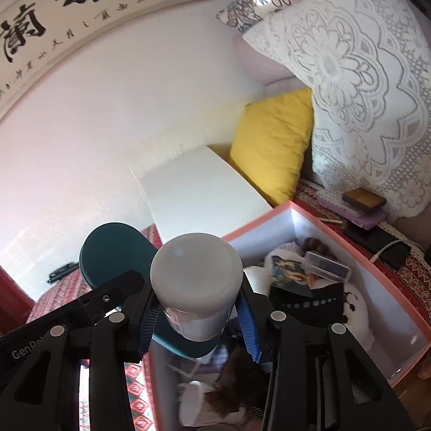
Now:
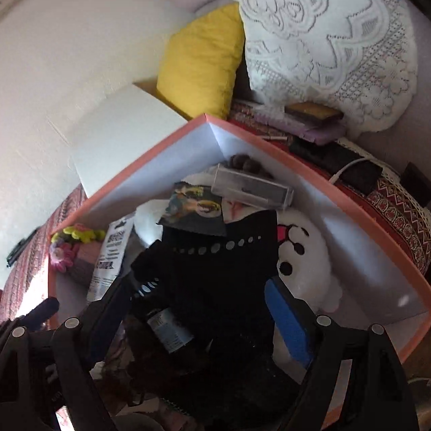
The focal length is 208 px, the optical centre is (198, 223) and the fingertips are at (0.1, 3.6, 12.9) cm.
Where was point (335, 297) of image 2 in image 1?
[369, 342]
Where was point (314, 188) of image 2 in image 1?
[361, 266]
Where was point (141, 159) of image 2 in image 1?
[237, 231]
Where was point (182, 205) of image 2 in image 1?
[284, 274]
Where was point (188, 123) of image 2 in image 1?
[275, 207]
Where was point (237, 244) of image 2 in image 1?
[320, 303]
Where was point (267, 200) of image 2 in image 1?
[336, 276]
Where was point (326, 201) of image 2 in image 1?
[370, 277]
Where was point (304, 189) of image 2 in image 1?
[355, 267]
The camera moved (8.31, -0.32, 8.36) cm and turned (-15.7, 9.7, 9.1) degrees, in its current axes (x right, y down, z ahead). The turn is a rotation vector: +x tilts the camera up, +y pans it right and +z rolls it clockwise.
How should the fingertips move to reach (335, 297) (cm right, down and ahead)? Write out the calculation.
Same point in image 1: (369, 342)
Lens distortion: too large to triangulate
Depth ≈ 17.7 cm
Right of the camera ≈ 14.8 cm
Down from the camera ≈ 8.0 cm
From the fingertips = (right, down, depth) − fingertips = (14.8, 8.0, 17.7) − (0.1, 3.6, 12.9) = (14.7, 4.4, 4.8) cm
Would closing now pinch that exact spot? no
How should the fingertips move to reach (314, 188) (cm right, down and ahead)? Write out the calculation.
Same point in image 1: (361, 266)
Lens distortion: too large to triangulate
Depth ≈ 15.5 cm
Right of the camera ≈ 9.9 cm
Down from the camera ≈ -3.0 cm
From the fingertips = (right, down, depth) − fingertips = (9.9, -3.0, 15.5) − (0.1, 3.6, 12.9) = (9.8, -6.6, 2.6) cm
Would closing now pinch that exact spot? no
